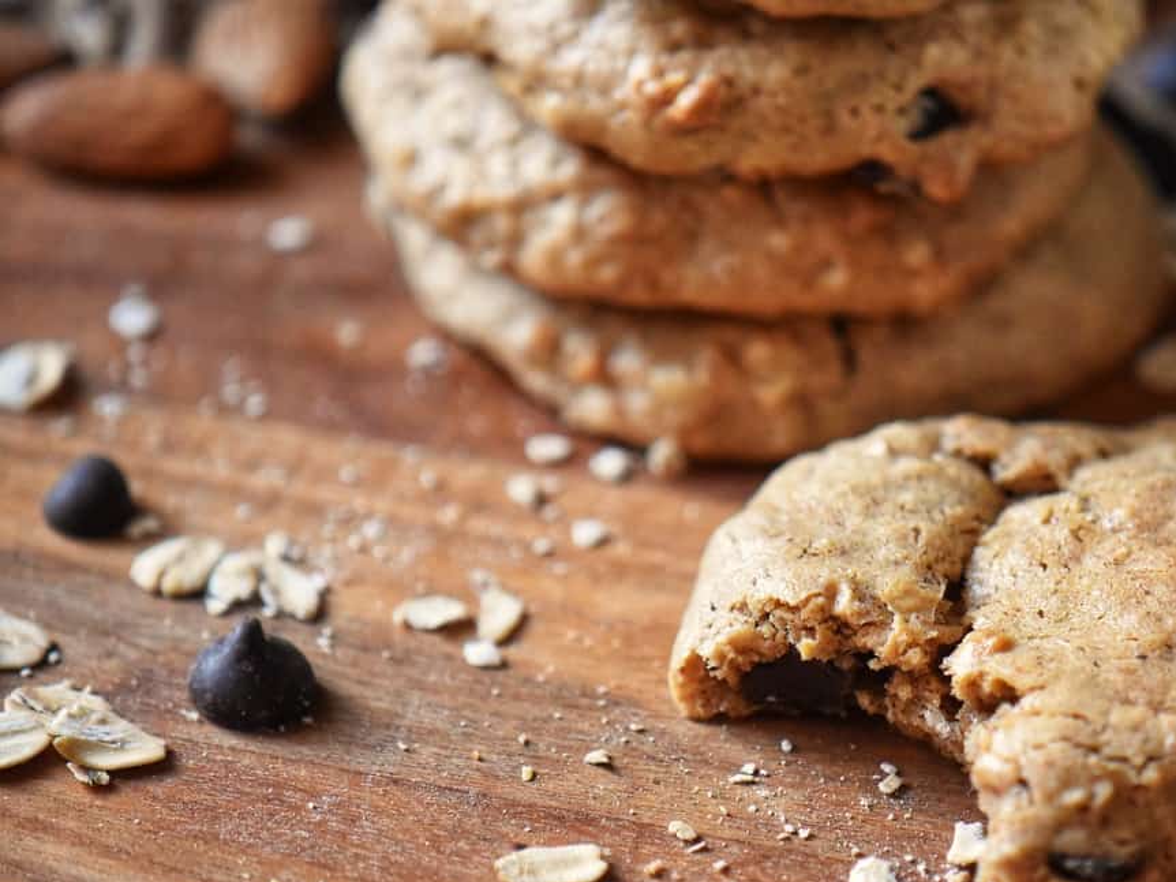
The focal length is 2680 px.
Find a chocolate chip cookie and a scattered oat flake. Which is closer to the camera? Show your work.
Chocolate chip cookie: pixel (816, 361), depth: about 24.8 cm
Scattered oat flake: pixel (551, 869), depth: about 20.9 cm
Comparison: 20.9 < 24.8
Answer: scattered oat flake
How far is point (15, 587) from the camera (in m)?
0.24
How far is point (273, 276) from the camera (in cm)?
28.2
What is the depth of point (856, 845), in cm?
21.2
